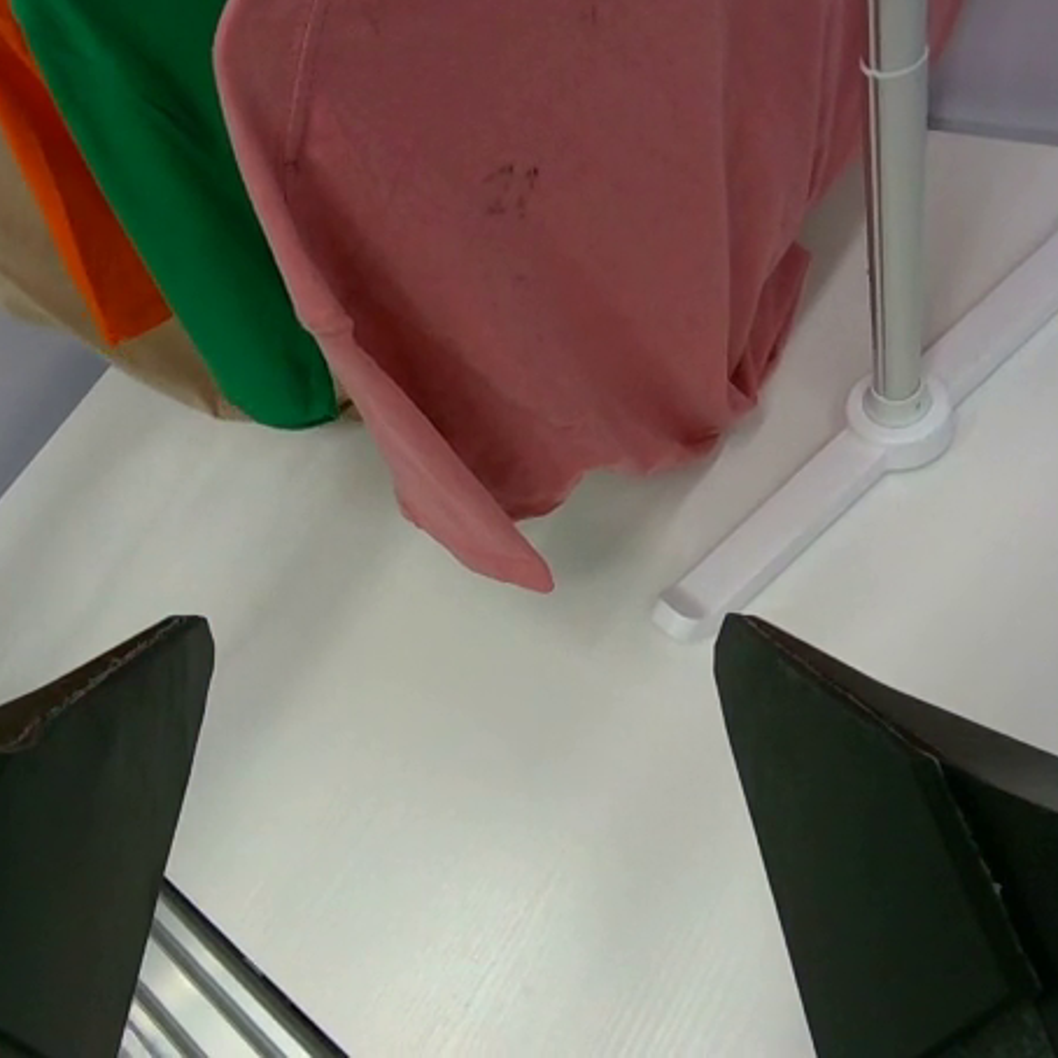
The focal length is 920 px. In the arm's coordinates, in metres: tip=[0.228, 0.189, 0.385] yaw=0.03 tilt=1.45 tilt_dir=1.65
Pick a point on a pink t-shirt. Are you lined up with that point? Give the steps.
Pink t-shirt: at (539, 161)
Going straight down, the gripper lands at: (735, 933)
Error right in the picture ≈ 0.000 m
Error up in the picture ≈ 0.227 m
Picture right, in the arm's axes = (cos(yaw), sin(yaw)) = (cos(0.03), sin(0.03)) = (1.000, 0.030)
Picture up, in the arm's axes = (-sin(yaw), cos(yaw)) = (-0.030, 1.000)
Move = error right * picture right + error up * picture up = 0.000 * (1.000, 0.030) + 0.227 * (-0.030, 1.000) = (-0.007, 0.227) m
Goal = tip + move = (0.228, 0.189) + (-0.007, 0.227) = (0.221, 0.416) m
Length of the move = sqrt((-0.007)^2 + 0.227^2) = 0.227 m
Lined up (within 0.02 m)? 0.227 >= 0.02, so no
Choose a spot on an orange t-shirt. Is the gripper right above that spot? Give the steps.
Orange t-shirt: at (103, 264)
Going straight down, the gripper lands at: (735, 933)
Error right in the picture ≈ -0.241 m
Error up in the picture ≈ 0.297 m
Picture right, in the arm's axes = (cos(yaw), sin(yaw)) = (cos(0.03), sin(0.03)) = (1.000, 0.030)
Picture up, in the arm's axes = (-sin(yaw), cos(yaw)) = (-0.030, 1.000)
Move = error right * picture right + error up * picture up = -0.241 * (1.000, 0.030) + 0.297 * (-0.030, 1.000) = (-0.250, 0.290) m
Goal = tip + move = (0.228, 0.189) + (-0.250, 0.290) = (-0.022, 0.479) m
Length of the move = sqrt((-0.250)^2 + 0.290^2) = 0.383 m
Lined up (within 0.02 m)? 0.383 >= 0.02, so no
